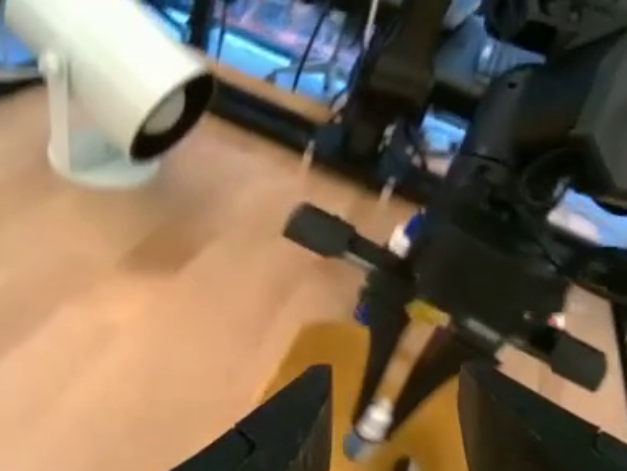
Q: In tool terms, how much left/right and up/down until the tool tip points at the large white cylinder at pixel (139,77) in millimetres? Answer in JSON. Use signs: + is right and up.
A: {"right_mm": -169, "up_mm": 78}
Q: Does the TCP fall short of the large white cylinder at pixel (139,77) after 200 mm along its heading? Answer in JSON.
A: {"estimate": true}
